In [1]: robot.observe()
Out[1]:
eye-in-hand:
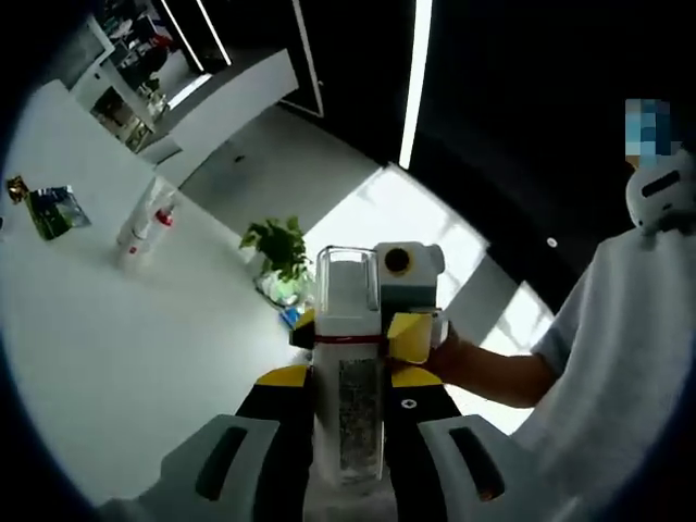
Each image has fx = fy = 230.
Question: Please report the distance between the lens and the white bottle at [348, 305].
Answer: 0.10 m.

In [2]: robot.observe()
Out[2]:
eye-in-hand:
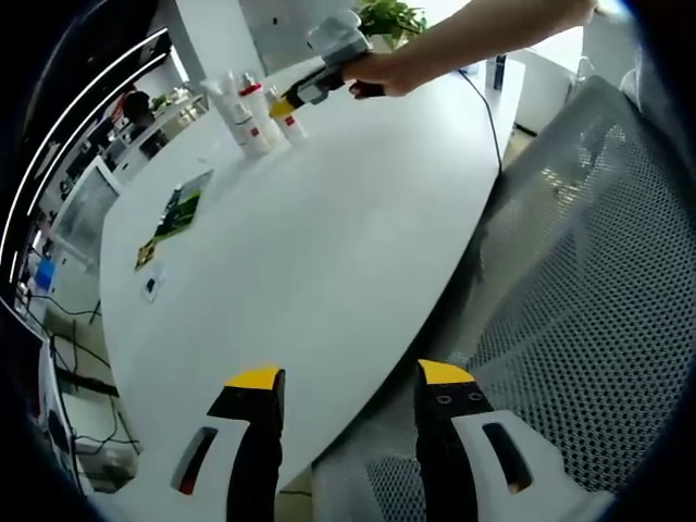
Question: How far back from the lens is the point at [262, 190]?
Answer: 0.32 m.

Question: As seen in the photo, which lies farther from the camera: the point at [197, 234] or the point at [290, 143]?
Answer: The point at [290, 143].

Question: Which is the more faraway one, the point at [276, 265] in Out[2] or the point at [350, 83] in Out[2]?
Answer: The point at [350, 83] in Out[2].

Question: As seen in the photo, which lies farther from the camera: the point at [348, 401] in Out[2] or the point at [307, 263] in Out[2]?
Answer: The point at [307, 263] in Out[2].

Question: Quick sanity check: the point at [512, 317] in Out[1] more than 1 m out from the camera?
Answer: Yes.

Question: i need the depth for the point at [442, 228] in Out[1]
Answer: 2.68 m.

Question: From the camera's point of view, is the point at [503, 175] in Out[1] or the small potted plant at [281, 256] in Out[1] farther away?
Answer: The point at [503, 175] in Out[1].

